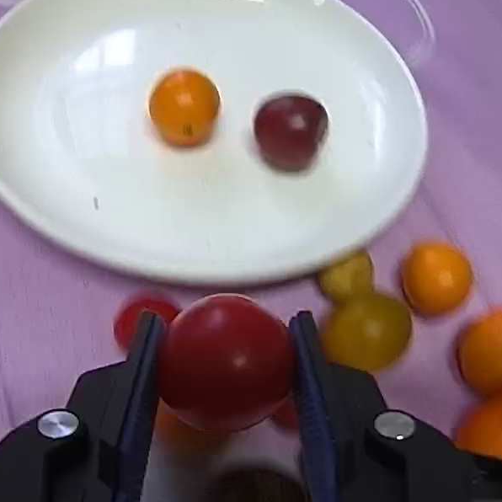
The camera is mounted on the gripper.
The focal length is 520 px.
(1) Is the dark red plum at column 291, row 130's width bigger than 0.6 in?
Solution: Yes
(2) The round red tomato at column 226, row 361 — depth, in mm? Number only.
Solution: 102
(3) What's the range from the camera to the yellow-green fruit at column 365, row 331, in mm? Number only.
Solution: 202
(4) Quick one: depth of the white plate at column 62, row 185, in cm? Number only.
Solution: 24.8
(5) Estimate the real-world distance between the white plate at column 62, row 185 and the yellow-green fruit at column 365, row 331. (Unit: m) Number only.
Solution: 0.158
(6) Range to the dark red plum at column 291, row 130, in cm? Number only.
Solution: 25.2
